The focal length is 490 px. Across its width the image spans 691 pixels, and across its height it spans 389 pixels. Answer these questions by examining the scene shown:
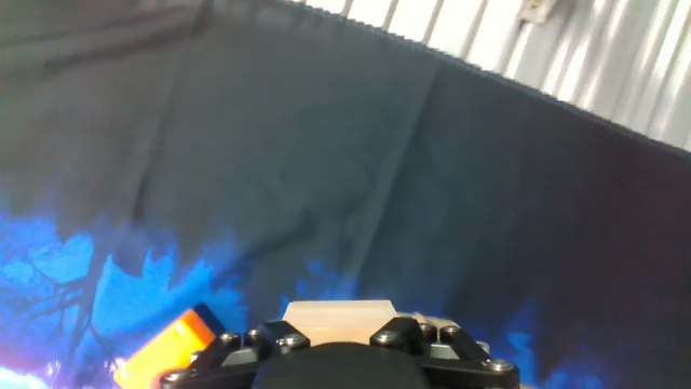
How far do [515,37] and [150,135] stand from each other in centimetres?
35.0

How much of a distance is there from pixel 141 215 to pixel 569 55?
42.6 cm

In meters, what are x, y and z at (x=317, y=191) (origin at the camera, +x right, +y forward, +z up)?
(-0.029, 0.456, -0.002)

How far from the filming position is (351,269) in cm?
46.1

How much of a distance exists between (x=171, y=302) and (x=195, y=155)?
0.452 feet

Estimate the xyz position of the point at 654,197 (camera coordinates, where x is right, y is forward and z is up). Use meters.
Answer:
(0.294, 0.471, -0.007)

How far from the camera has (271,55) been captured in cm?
44.7

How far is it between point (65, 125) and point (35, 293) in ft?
0.509

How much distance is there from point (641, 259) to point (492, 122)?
0.198 metres

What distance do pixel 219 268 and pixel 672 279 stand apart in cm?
43.5

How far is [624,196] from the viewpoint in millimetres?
470

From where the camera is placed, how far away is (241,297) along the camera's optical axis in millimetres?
457

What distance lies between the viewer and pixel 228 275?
17.92 inches

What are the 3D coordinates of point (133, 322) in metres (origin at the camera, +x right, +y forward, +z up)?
(-0.199, 0.453, -0.122)

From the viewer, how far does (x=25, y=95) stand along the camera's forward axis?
439 mm

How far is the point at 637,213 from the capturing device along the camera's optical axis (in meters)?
0.471

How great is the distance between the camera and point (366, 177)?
45.7cm

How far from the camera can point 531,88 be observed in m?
0.461
